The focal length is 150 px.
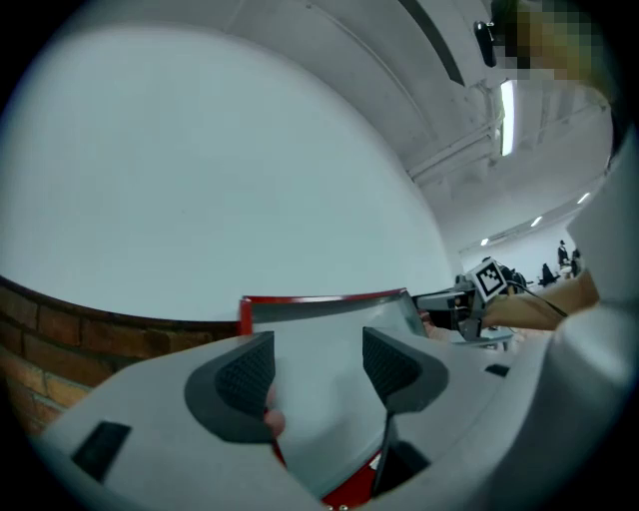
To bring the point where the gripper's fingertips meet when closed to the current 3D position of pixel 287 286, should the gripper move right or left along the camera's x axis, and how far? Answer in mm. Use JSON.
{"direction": "left", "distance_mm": 49}

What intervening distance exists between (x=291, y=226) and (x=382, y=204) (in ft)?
1.418

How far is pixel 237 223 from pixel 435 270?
1214 millimetres

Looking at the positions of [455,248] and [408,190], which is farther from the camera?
[455,248]

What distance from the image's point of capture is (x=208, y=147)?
16.0 centimetres

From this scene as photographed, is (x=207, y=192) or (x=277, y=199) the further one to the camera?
(x=277, y=199)

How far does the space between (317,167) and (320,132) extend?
0.677 feet

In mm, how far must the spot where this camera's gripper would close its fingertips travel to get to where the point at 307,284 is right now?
98

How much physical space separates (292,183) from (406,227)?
0.629 meters

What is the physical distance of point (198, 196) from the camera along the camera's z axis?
141 millimetres

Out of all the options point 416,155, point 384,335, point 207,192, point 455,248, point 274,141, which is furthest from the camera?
point 455,248

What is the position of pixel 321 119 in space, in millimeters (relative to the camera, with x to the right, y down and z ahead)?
(9, -505, 446)

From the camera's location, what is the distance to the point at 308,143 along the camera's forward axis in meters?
0.323

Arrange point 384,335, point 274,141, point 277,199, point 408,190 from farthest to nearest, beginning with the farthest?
1. point 408,190
2. point 274,141
3. point 277,199
4. point 384,335

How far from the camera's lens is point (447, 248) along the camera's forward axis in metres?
2.538

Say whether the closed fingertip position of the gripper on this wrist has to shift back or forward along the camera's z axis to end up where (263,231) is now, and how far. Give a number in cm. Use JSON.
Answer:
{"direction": "forward", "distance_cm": 7.5}

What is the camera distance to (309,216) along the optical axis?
0.247m

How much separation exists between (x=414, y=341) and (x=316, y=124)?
57.9 cm

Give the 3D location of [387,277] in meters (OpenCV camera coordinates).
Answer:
(0.175, 0.059, 0.365)

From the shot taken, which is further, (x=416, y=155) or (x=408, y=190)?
(x=416, y=155)

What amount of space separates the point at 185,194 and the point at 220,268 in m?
0.098

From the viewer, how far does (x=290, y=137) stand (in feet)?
0.937

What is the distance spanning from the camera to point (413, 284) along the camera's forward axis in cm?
49.8

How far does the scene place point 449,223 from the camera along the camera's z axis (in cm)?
258.3

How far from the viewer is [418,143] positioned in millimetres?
1479

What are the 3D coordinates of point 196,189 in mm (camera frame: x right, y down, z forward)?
(-146, -78, 141)

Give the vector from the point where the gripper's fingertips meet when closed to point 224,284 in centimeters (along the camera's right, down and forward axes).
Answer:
(-10.6, -2.3, 2.8)
